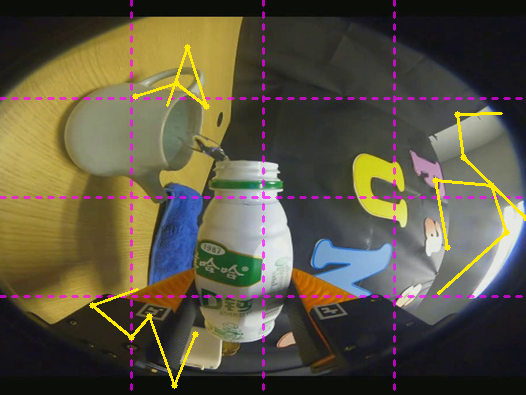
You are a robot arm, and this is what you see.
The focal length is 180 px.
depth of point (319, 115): 602 mm
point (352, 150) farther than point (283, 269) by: 508 mm
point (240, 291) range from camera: 84 mm
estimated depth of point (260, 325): 96 mm
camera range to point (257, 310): 91 mm
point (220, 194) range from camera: 92 mm
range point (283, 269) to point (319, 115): 693 mm
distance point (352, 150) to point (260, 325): 702 mm
